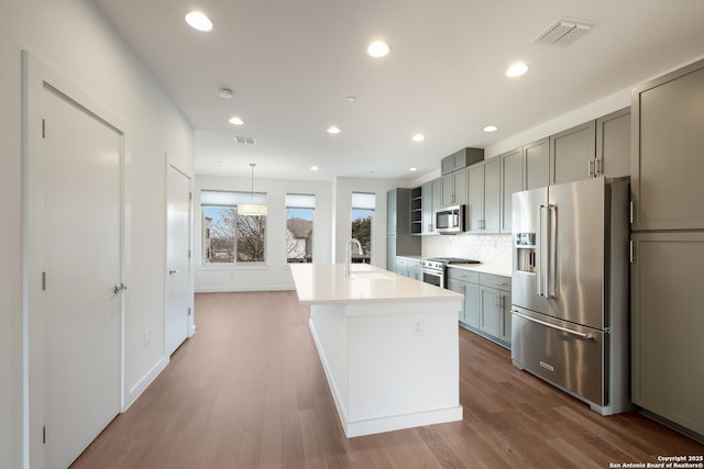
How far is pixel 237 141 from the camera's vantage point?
15.0 ft

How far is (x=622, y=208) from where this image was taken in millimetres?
2336

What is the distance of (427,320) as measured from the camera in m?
2.16

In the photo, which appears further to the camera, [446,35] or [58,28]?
[446,35]

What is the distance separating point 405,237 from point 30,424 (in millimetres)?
6155

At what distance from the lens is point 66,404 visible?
1.70m

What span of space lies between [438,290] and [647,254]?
4.94 ft

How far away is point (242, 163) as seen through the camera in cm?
596

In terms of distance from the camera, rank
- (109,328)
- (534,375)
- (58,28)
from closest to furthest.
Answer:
1. (58,28)
2. (109,328)
3. (534,375)

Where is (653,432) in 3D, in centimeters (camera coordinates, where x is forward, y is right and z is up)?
(209, 205, -135)

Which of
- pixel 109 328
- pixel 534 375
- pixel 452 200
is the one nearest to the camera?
pixel 109 328

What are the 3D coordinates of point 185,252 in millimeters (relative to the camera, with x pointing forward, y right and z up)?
(3758, -2037, -215)

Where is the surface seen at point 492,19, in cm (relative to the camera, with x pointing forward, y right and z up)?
(194, 89, 136)

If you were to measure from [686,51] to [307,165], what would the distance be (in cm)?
507

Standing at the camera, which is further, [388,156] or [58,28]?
[388,156]

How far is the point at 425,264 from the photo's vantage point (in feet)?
17.3

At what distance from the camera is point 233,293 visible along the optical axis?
7062 millimetres

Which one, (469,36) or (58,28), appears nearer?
(58,28)

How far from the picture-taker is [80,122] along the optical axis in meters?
1.80

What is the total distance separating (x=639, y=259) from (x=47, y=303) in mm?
3726

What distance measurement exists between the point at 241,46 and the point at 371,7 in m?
1.01

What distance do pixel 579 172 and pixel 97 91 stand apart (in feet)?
13.1

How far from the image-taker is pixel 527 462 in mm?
1780
